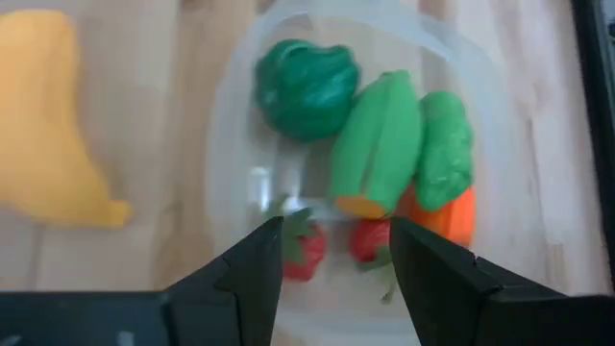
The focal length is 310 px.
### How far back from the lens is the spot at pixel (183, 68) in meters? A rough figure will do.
The depth is 0.17 m.

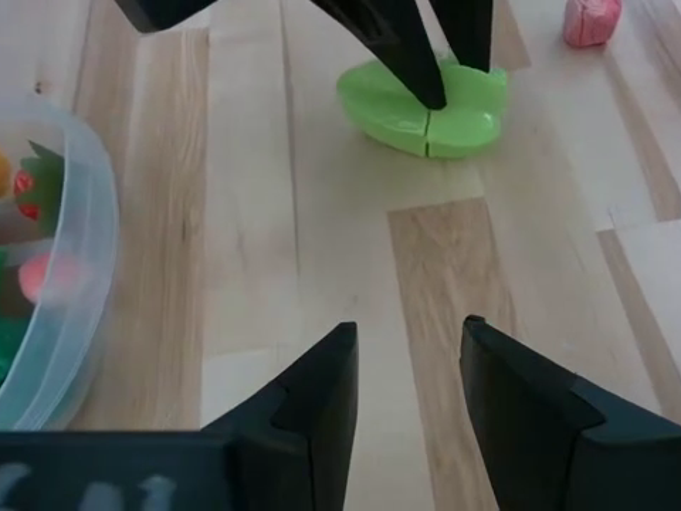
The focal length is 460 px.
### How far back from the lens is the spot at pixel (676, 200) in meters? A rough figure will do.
The depth is 0.20 m.

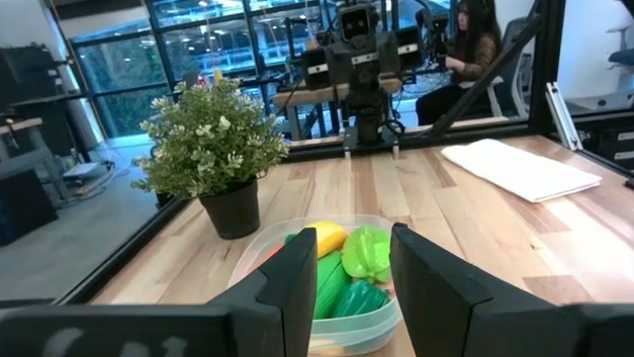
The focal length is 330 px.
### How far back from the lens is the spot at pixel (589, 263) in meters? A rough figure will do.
The depth is 0.32 m.

